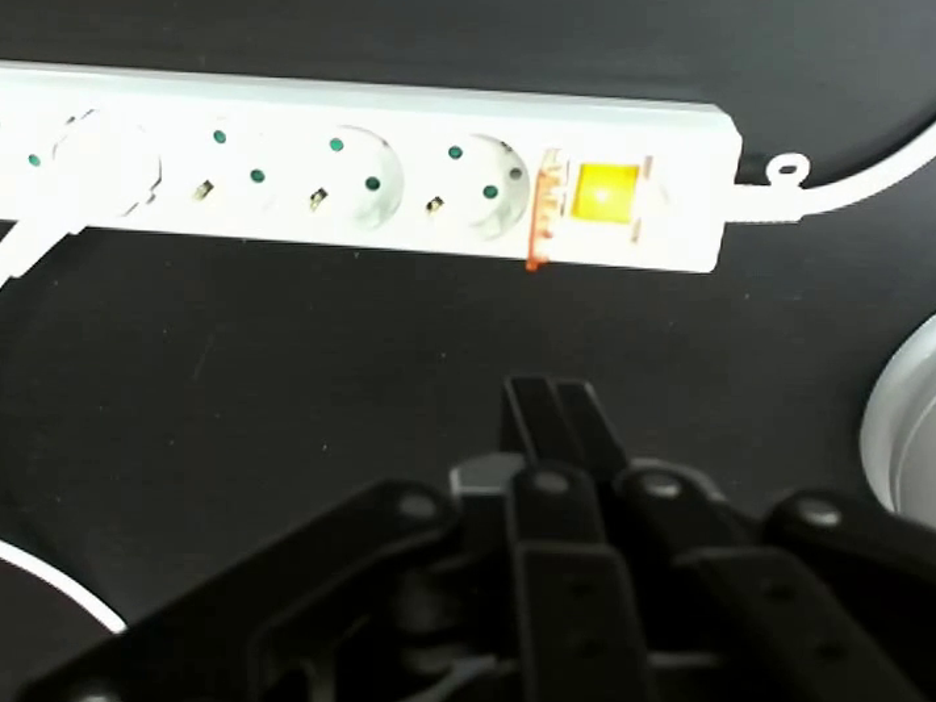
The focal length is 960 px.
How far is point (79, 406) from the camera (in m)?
0.435
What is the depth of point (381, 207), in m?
0.343
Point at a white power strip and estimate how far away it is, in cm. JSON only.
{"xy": [568, 179], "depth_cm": 32.0}
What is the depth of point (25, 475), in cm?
45.6
